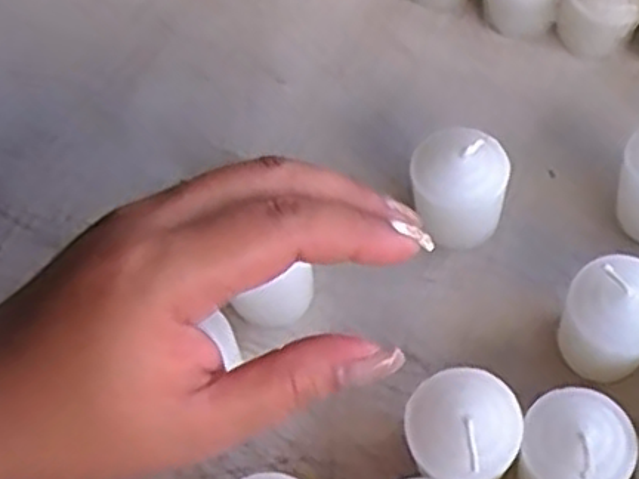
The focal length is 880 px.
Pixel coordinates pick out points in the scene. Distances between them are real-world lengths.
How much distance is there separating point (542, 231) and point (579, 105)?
0.236ft

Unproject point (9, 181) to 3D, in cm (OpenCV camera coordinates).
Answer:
(-13.9, -2.6, 41.2)

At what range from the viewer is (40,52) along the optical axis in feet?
1.430

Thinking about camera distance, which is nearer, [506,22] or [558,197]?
[558,197]

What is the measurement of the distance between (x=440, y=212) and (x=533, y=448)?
9.8 centimetres

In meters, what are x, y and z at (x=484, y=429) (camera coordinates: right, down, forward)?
(0.053, 0.061, 0.276)

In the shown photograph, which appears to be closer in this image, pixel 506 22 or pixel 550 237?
pixel 550 237

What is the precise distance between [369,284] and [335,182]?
11.1cm

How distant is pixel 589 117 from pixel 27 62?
0.265 m

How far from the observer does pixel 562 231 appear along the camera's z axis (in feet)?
1.183

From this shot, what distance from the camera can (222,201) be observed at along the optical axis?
0.237 metres

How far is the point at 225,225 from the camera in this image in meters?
0.232

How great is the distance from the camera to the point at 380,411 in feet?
1.093

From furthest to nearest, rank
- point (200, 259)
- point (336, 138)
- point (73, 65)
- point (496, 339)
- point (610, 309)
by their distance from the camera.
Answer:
1. point (73, 65)
2. point (336, 138)
3. point (496, 339)
4. point (610, 309)
5. point (200, 259)

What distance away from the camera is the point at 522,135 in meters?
0.386

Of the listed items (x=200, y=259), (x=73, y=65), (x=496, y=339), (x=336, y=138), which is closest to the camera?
(x=200, y=259)

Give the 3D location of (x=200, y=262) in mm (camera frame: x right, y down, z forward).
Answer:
(-30, 6, 226)

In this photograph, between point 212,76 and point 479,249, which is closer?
point 479,249

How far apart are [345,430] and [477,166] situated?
11.2cm

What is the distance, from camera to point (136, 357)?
222 mm

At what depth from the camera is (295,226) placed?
23.2 centimetres

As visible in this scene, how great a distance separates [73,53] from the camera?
434mm

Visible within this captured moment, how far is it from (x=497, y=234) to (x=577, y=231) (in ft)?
0.112
